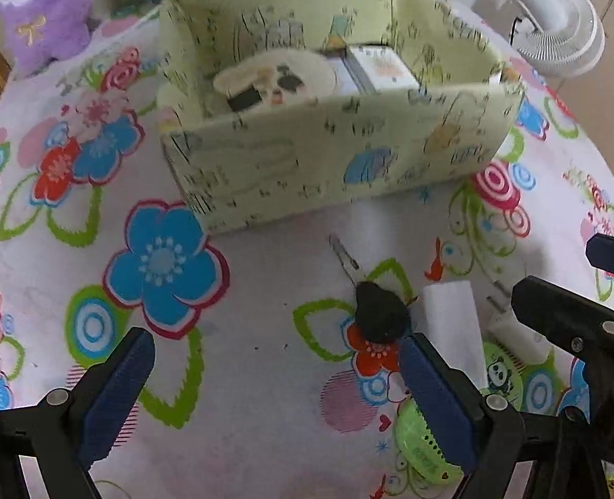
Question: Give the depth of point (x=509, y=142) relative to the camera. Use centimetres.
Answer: Point (x=509, y=142) sits about 24.9 cm away.

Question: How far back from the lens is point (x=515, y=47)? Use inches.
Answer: Maybe 20.9 in.

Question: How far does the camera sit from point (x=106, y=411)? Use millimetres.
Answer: I'd say 66 mm.

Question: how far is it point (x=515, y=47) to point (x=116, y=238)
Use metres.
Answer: roughly 0.873 m

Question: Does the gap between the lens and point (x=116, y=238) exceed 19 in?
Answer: No.

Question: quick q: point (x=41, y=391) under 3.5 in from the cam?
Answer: No.

